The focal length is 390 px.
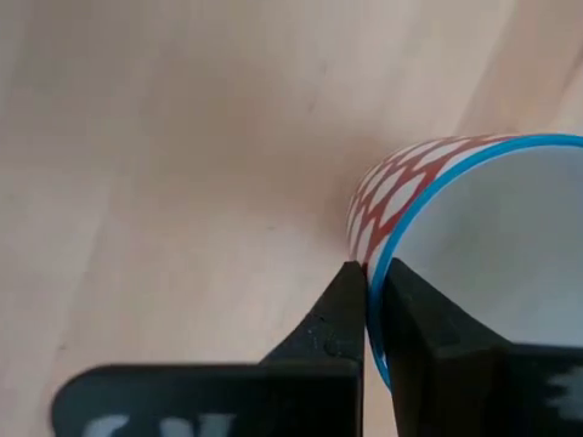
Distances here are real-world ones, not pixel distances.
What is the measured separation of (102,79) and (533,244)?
0.17 m

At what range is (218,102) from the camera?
0.17 meters

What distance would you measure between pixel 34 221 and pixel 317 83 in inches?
5.18

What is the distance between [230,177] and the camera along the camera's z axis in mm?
178

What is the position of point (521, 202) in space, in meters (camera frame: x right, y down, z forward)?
(0.077, -0.006, 0.127)

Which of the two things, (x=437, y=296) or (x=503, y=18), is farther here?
(x=503, y=18)

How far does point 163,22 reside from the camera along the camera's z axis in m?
0.16

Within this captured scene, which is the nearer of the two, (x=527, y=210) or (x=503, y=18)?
(x=527, y=210)

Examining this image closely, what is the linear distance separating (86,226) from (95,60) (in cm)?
6.7

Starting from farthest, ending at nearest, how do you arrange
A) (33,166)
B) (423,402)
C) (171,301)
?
1. (171,301)
2. (33,166)
3. (423,402)

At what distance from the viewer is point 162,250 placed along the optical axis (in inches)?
7.11

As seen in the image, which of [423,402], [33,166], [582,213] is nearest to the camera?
[423,402]

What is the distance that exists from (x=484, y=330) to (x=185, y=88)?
0.15 metres

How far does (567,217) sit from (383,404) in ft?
0.49

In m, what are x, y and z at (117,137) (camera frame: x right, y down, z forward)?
(-0.071, -0.033, 0.168)

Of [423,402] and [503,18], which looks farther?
[503,18]

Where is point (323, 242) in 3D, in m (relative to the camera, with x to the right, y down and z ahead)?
(0.016, 0.011, 0.191)

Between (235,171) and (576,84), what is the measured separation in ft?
0.59

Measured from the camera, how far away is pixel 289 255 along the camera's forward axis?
0.19 metres

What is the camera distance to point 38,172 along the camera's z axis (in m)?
0.17

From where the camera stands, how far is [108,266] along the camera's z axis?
0.18 m

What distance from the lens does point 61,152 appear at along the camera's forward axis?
6.53 inches

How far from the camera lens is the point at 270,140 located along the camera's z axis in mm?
177
